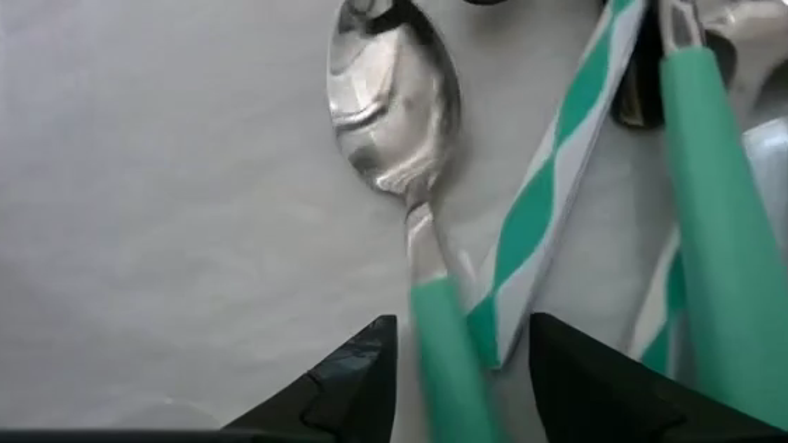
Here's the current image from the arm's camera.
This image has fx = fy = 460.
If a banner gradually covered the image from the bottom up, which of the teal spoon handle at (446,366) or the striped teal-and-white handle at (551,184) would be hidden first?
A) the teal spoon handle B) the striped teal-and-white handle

A) the teal spoon handle

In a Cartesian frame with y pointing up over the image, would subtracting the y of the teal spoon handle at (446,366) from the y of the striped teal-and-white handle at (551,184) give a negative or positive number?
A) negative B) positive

B) positive

